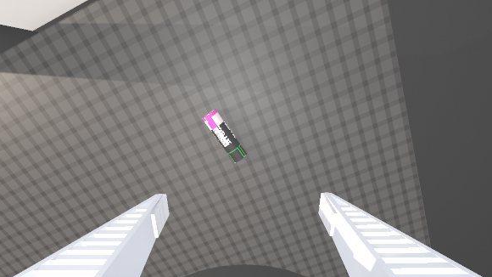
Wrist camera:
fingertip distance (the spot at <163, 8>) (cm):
25.8
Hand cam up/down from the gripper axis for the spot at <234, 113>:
up
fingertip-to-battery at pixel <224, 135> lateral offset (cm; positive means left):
2.3
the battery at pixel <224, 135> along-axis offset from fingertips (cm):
18.1
